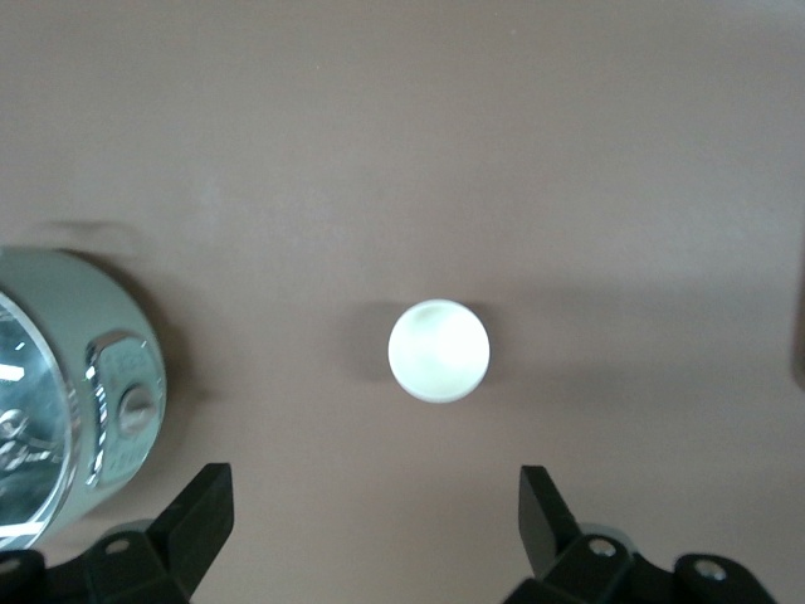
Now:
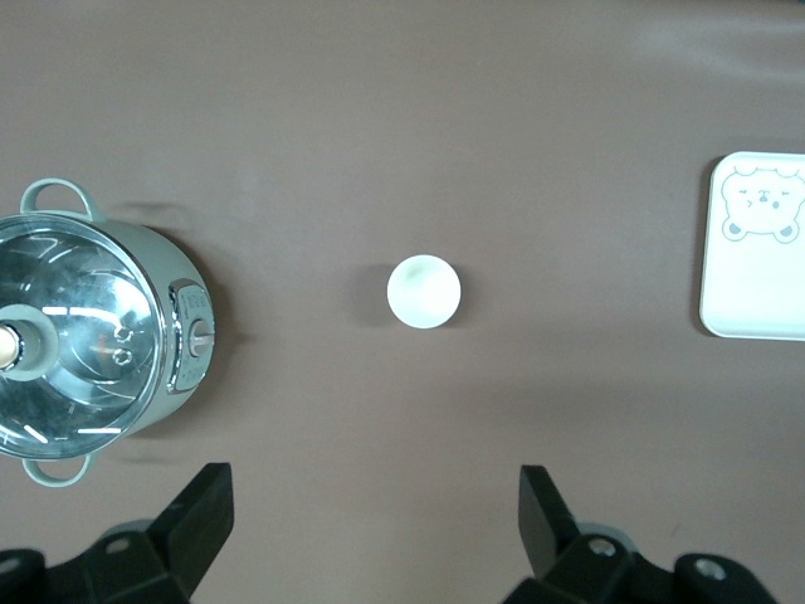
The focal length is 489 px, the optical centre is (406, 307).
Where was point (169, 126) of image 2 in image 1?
[103, 119]
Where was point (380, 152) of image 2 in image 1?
[381, 154]
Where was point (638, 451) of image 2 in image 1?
[716, 544]
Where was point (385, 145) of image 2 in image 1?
[388, 144]
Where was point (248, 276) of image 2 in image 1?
[210, 316]
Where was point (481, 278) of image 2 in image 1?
[515, 321]
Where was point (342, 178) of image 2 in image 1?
[331, 188]
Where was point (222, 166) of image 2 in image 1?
[173, 173]
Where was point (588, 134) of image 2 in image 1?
[661, 127]
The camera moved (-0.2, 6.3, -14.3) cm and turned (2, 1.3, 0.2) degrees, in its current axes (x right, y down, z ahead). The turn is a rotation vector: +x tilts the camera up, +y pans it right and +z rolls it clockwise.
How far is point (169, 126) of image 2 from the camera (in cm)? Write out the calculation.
In image 1: (103, 119)
Lens distortion: small
Corrected for the turn = (103, 119) rotated by (-2, -1.3, -0.2) degrees = (91, 137)
Parallax in x = 91 - 169 = -78 px
Pixels from centre = 91 - 406 = -315 px
Depth = (focal length * move right - pixels from centre * move ahead) / parallax = (489 * (-0.2) - (-315) * (-14.3)) / (-78) = (-97.8 - 4504.5) / (-78) = -4602.3 / (-78) = 59.0 cm
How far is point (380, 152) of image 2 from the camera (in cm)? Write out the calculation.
In image 1: (381, 154)
Lens distortion: small
Corrected for the turn = (381, 154) rotated by (-2, -1.3, -0.2) degrees = (370, 172)
Parallax in y = 172 - 152 = 20 px
Pixels from centre = 172 - 307 = -135 px
Depth = (focal length * move down - pixels from centre * move ahead) / parallax = (489 * 6.3 - (-135) * (-14.3)) / 20 = (3080.7 - 1930.5) / 20 = 1150.2 / 20 = 57.5 cm
